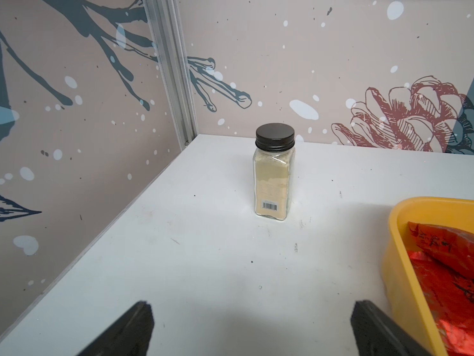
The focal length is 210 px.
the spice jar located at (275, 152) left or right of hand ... right
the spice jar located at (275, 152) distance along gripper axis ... 0.149 m
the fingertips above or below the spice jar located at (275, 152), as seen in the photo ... below
